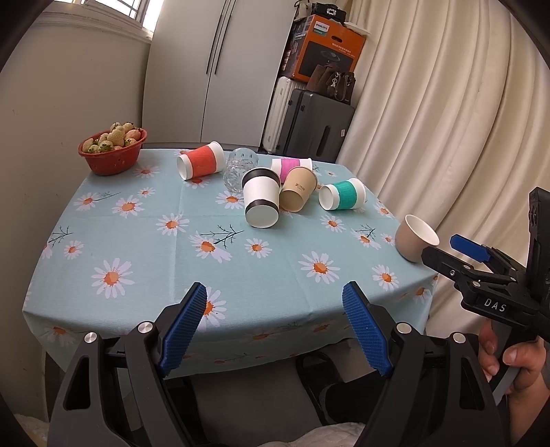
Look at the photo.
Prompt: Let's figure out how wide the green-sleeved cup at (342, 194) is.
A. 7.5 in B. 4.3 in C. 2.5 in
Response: C.

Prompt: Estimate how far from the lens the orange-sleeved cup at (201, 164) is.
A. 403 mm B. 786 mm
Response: A.

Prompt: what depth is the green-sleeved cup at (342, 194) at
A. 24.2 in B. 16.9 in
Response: B.

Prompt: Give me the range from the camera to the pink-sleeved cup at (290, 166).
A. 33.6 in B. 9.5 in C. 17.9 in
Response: C.

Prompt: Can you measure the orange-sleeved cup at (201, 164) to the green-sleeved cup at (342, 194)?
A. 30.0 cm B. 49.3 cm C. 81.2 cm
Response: A.

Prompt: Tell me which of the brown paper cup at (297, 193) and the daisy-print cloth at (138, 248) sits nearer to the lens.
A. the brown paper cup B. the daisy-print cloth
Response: B.

